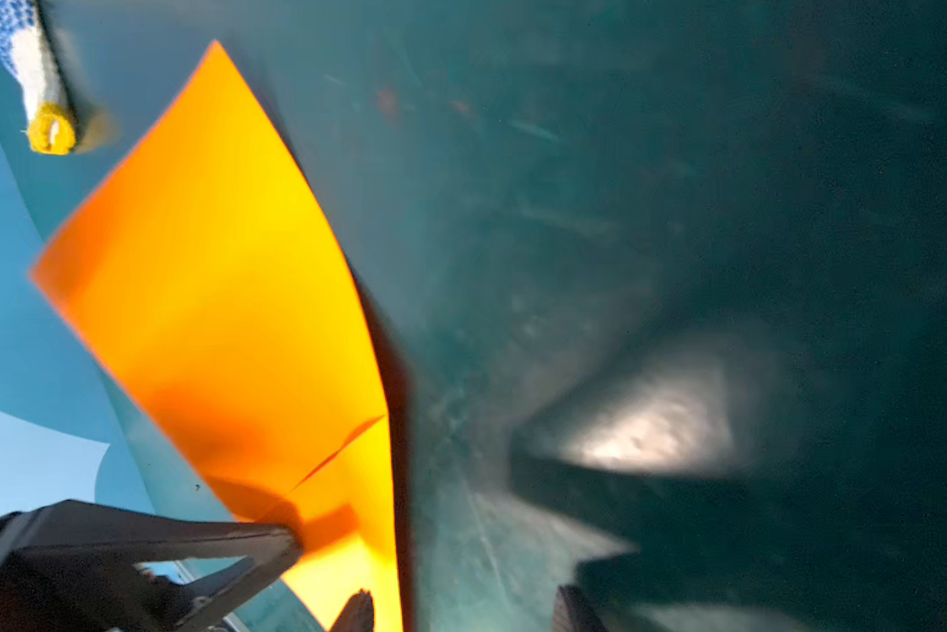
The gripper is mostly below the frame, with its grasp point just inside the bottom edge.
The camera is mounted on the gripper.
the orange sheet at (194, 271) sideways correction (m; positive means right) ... -0.079
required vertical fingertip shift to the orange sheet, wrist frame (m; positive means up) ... 0.047
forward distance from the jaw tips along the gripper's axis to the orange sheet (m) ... 0.080
